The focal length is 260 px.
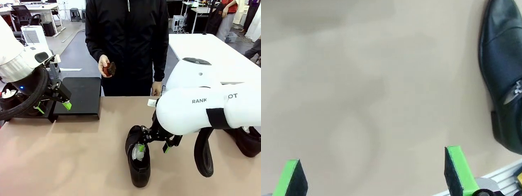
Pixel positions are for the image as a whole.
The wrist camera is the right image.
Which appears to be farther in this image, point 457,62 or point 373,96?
point 457,62

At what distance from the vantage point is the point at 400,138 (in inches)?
15.81

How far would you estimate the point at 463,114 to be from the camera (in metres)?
0.42

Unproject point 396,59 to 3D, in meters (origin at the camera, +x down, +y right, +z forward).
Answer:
(-0.056, 0.008, 0.373)

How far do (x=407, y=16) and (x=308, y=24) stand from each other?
14.3 cm

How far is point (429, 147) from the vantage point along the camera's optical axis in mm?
420

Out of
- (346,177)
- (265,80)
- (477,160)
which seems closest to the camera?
(265,80)

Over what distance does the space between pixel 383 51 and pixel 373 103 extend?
0.253ft

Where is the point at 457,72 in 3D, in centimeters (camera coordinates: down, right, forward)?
(-4.1, 10.7, 40.5)

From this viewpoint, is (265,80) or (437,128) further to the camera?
(437,128)

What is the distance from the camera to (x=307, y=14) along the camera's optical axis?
0.33 meters

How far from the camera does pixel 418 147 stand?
0.41 meters

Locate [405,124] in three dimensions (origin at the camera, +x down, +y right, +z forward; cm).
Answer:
(4.1, 2.2, 39.9)

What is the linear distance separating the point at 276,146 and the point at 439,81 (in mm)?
267

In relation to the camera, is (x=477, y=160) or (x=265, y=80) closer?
(x=265, y=80)

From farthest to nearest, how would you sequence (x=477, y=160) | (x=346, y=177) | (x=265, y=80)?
(x=477, y=160) → (x=346, y=177) → (x=265, y=80)

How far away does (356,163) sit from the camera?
15.36 inches

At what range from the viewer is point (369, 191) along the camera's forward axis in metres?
0.41

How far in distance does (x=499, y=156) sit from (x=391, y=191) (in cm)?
22.2

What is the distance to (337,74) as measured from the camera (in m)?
0.35

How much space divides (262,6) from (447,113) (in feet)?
1.07

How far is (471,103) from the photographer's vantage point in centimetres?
42.4

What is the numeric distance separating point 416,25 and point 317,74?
0.530 feet
